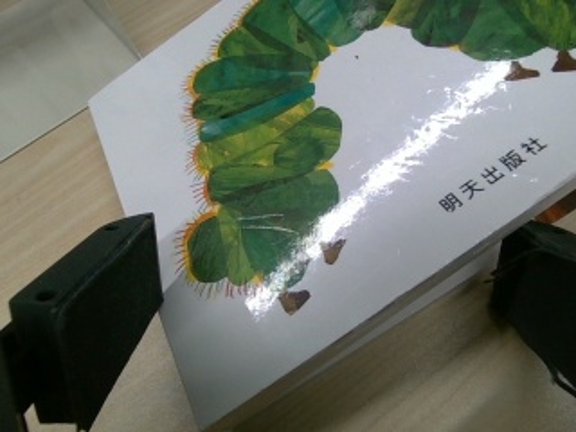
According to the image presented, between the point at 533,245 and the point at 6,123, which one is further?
the point at 6,123

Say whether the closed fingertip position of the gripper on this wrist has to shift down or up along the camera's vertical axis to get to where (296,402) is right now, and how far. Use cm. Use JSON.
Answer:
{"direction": "down", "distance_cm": 4.0}

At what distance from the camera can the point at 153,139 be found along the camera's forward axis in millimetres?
122

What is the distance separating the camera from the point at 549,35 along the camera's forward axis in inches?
3.30

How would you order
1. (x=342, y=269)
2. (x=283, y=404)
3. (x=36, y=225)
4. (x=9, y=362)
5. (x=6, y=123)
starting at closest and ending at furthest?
(x=9, y=362)
(x=342, y=269)
(x=283, y=404)
(x=36, y=225)
(x=6, y=123)

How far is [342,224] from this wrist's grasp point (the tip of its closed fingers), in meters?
0.030

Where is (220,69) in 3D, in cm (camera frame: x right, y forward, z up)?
(-2.1, 12.3, 4.6)

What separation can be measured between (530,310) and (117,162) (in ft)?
0.396

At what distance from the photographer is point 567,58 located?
0.081m

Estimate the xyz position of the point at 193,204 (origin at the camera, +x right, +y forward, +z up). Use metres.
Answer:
(-0.024, 0.101, 0.003)

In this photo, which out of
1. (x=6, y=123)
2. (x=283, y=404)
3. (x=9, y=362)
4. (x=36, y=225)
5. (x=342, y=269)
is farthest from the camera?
(x=6, y=123)

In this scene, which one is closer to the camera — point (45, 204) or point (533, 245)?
point (533, 245)

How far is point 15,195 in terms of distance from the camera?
0.519ft

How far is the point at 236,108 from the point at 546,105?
74mm

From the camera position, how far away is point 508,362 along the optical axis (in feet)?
0.308

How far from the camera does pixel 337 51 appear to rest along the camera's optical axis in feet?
0.339

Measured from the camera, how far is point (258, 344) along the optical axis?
0.079 metres

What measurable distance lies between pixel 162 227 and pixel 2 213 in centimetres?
9.6

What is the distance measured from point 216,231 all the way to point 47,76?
0.164m

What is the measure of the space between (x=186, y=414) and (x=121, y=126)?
0.095 meters

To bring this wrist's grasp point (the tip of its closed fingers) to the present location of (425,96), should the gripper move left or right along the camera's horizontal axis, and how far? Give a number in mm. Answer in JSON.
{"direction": "right", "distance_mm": 20}

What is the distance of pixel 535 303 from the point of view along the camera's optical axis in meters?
0.077

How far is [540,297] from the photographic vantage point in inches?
2.99

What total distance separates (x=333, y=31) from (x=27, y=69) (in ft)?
0.591

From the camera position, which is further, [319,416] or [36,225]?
[36,225]

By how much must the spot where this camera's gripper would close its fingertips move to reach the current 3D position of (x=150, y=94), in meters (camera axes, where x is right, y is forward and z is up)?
(-0.060, 0.024, 0.050)

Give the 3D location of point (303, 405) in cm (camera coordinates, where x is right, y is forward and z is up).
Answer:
(0.4, 9.9, -4.8)
